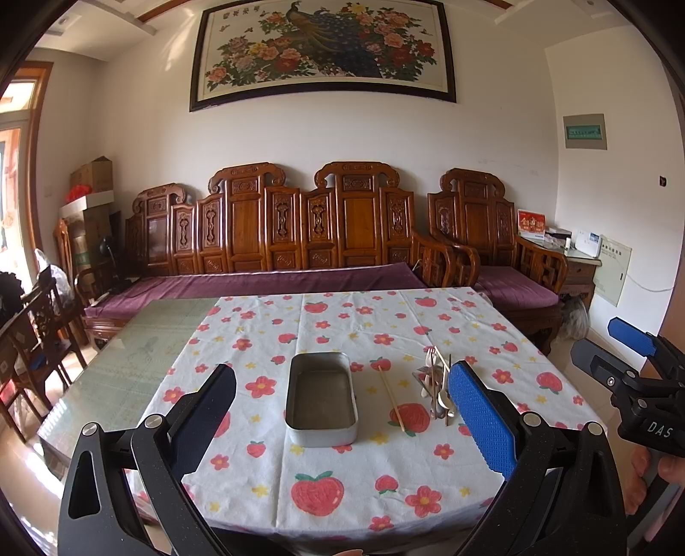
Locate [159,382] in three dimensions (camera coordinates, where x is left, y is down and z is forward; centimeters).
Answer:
(45.3, 22.7, 50.9)

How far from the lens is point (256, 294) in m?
1.253

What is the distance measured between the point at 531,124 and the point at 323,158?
168.7 cm

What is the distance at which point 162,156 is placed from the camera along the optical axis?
4.510 feet

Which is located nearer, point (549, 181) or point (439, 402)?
point (439, 402)

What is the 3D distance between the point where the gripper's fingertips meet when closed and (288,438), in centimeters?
37.2

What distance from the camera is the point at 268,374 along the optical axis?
0.570 meters

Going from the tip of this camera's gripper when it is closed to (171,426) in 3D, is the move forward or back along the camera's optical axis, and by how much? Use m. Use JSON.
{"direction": "back", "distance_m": 0.067}

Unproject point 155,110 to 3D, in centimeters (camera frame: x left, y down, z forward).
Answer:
(138.1, -133.1, 121.9)

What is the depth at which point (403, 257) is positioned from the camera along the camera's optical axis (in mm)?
1608

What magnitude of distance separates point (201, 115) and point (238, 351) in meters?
1.649

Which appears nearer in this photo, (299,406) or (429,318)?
(299,406)

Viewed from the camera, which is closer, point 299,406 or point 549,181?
point 299,406

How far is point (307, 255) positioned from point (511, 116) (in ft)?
6.114

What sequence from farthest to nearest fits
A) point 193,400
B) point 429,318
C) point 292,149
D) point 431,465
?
point 292,149, point 429,318, point 431,465, point 193,400

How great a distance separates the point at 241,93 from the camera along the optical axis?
1257 millimetres

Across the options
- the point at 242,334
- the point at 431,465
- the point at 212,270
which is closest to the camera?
the point at 431,465

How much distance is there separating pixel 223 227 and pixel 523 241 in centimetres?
200.9

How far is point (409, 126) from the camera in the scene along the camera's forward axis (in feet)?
4.648

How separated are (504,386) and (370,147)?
4.916ft

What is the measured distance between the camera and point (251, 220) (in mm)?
1532

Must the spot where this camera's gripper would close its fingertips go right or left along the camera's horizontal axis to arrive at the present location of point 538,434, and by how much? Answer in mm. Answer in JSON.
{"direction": "right", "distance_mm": 61}

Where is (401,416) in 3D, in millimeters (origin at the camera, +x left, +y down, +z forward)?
(-114, 240, 453)

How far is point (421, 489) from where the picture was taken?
1.007 ft

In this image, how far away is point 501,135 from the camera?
141.1 centimetres

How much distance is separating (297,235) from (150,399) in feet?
4.151

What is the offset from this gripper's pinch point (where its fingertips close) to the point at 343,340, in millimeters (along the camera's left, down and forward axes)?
(-5, 98, 570)
